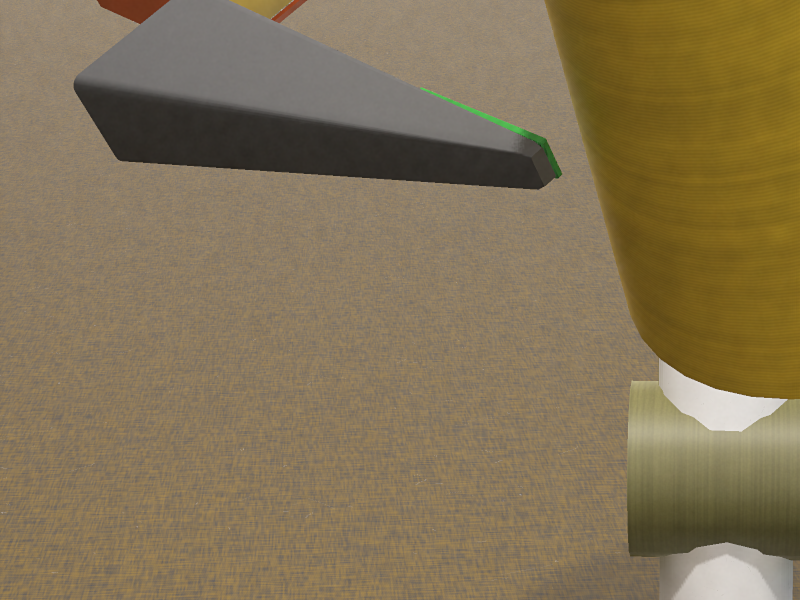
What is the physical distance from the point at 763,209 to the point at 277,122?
88 millimetres

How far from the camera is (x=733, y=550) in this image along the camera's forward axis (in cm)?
90.4

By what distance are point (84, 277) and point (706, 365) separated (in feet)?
5.259

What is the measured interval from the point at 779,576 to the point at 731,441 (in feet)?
0.209

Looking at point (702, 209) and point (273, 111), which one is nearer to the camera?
point (702, 209)

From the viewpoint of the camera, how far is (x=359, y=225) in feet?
7.034

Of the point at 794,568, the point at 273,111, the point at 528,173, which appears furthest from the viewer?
the point at 794,568

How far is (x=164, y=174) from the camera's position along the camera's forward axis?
8.112 feet

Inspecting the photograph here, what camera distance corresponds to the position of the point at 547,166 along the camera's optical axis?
1.153 feet

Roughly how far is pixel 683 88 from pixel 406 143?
5.4cm

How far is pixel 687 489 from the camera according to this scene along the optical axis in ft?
2.928

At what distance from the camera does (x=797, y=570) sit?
1.161 metres

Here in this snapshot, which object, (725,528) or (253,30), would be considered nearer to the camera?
(253,30)

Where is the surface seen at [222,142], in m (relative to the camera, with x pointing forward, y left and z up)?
(0.396, 0.031, 0.028)

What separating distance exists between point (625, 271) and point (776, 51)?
0.203 feet

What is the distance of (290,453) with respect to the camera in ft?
4.572

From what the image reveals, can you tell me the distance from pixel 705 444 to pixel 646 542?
0.048 metres

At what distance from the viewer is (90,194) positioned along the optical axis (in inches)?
92.71

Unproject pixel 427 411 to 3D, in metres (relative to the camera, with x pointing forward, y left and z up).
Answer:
(1.482, -0.018, -0.073)

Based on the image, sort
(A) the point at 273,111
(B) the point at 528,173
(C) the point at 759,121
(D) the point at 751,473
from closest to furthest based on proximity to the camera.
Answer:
(C) the point at 759,121
(B) the point at 528,173
(A) the point at 273,111
(D) the point at 751,473

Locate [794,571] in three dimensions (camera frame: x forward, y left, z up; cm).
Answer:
(116.0, -20.3, -13.9)

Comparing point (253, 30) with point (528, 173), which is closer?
point (528, 173)

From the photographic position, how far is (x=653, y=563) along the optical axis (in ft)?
3.861
